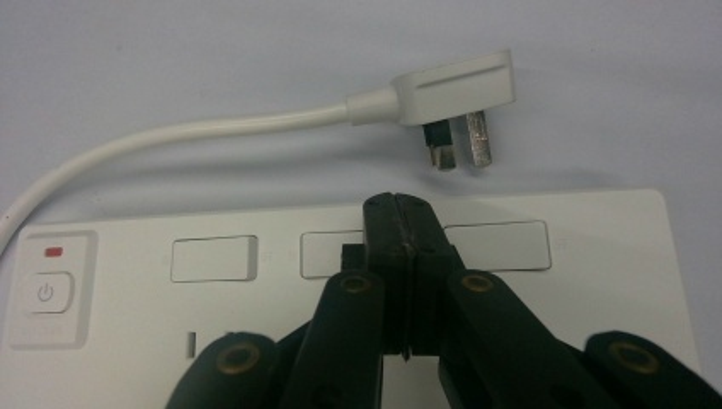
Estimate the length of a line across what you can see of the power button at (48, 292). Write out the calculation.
Real size ~ 1.3 cm
Endpoints: (48, 273), (48, 312)
Size in the image = 312 - 273 = 39 px
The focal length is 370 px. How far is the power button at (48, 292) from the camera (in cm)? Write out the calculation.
Distance from the camera = focal length * real size / size in the image = 370 * 1.3 / 39 = 12.3 cm
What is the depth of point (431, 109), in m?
0.110
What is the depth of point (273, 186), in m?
0.148
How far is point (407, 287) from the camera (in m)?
0.074
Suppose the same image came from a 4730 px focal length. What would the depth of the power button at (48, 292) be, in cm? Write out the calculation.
Distance from the camera = focal length * real size / size in the image = 4730 * 1.3 / 39 = 157.7 cm
